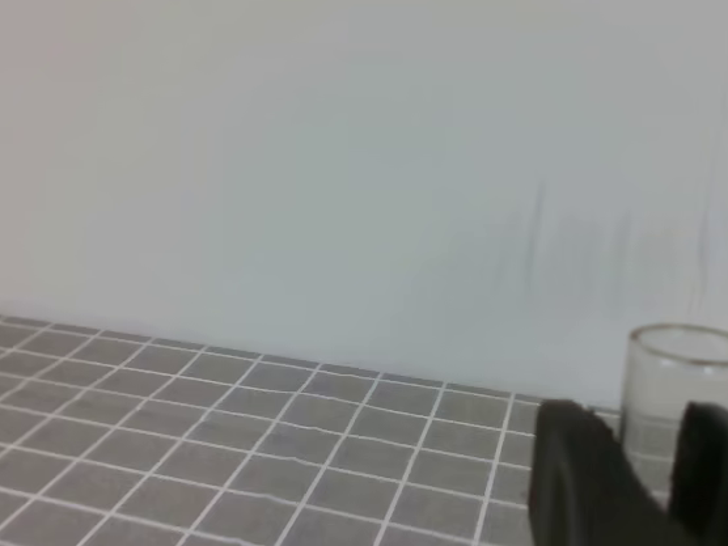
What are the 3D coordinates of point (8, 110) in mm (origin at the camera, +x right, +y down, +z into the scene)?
(-273, -124, 610)

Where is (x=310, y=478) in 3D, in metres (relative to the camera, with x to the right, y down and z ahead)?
(-0.031, 0.120, 0.460)

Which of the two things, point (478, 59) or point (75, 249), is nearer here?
point (478, 59)

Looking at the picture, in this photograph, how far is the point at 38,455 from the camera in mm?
473

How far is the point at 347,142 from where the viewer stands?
1.799 ft

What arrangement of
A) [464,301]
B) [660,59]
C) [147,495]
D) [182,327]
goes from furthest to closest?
[182,327] → [464,301] → [660,59] → [147,495]

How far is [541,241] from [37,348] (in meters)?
0.390

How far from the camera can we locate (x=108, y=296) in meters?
0.647

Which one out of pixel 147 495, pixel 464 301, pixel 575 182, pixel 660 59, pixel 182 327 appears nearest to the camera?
pixel 147 495

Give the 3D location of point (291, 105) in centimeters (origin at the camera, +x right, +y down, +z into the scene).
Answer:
(-5.0, -11.5, 55.0)

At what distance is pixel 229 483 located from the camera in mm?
452

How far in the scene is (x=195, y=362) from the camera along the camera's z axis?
60.2 cm

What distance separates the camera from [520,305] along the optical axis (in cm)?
55.5

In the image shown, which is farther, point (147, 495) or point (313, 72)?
point (313, 72)

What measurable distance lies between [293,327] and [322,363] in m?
0.035

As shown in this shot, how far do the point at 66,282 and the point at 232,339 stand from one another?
151 millimetres

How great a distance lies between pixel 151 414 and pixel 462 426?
0.207 metres

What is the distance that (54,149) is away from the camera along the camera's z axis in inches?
24.11

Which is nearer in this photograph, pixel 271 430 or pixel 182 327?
pixel 271 430

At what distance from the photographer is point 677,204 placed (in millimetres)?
505

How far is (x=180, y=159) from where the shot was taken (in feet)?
1.926

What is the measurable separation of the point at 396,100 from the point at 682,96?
17.3 cm

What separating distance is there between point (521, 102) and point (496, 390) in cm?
20.3
